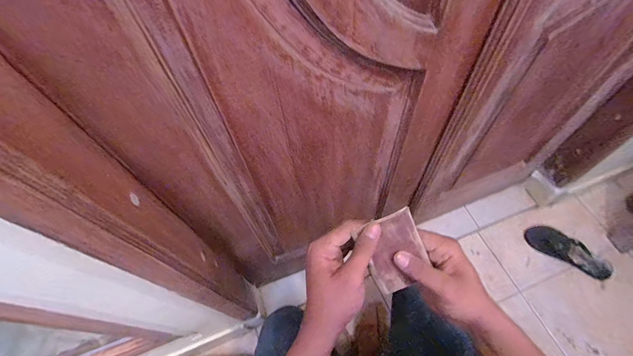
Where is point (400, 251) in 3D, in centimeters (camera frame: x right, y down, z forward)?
(9.8, 8.6, 36.5)

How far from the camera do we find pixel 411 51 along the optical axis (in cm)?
39.0

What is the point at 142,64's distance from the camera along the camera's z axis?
0.281 meters

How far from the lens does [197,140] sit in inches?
14.90

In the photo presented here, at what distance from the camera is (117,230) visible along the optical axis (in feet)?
1.033

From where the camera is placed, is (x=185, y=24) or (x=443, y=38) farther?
(x=443, y=38)

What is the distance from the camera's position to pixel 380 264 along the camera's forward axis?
0.377m

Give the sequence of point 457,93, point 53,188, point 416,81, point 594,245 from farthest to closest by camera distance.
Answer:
point 594,245, point 457,93, point 416,81, point 53,188

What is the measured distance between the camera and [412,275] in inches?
14.17

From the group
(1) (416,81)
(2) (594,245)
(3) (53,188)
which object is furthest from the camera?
(2) (594,245)

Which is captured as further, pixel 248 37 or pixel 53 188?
pixel 248 37

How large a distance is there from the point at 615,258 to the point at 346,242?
3.905ft

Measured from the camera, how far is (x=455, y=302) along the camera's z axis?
0.342 m

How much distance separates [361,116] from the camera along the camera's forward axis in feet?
1.529

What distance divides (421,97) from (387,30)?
0.533 ft

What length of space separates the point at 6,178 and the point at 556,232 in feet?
4.376

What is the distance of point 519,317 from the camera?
972mm

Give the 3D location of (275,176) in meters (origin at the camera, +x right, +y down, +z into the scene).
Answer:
(-0.069, -0.002, 0.524)

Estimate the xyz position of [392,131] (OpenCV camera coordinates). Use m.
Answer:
(0.130, -0.080, 0.533)

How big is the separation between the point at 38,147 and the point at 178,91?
13.0 centimetres

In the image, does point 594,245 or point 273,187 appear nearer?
point 273,187

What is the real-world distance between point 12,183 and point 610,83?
1039 millimetres

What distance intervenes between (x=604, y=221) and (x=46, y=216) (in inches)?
58.60
